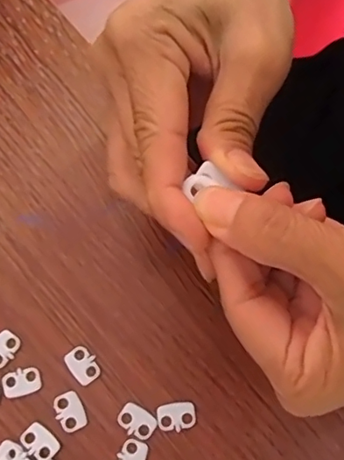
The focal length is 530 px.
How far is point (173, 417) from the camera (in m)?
0.26
